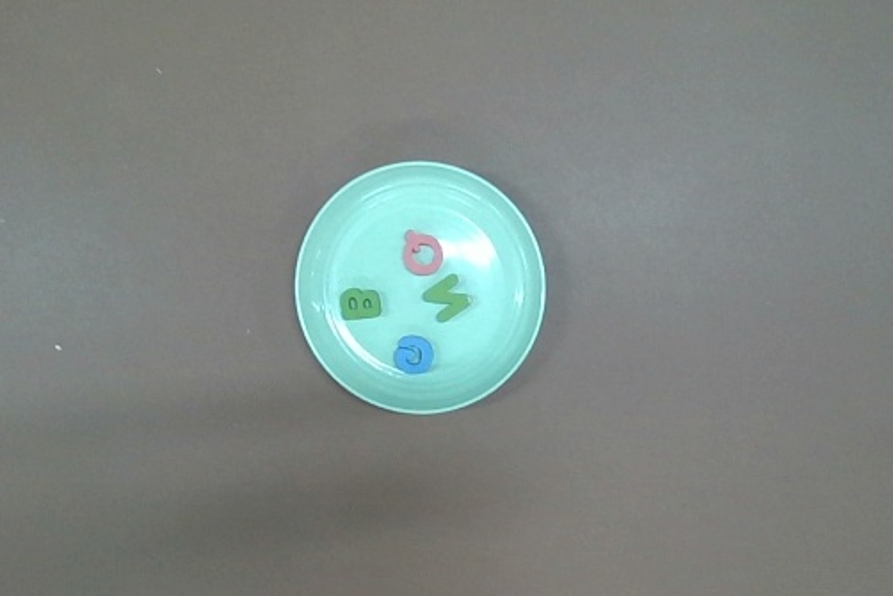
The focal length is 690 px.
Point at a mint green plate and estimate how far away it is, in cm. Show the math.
Position in the image: (422, 276)
Endpoints: (331, 198), (508, 376)
Apparent size = √((508 - 331)² + (376 - 198)²) = 251 px
Actual size ≈ 19.9 cm
Depth = focal length × actual size / apparent size = 690 × 19.9 / 251 = 54.7 cm
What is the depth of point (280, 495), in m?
0.59
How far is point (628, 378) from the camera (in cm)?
57.9
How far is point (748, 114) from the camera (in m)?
0.55
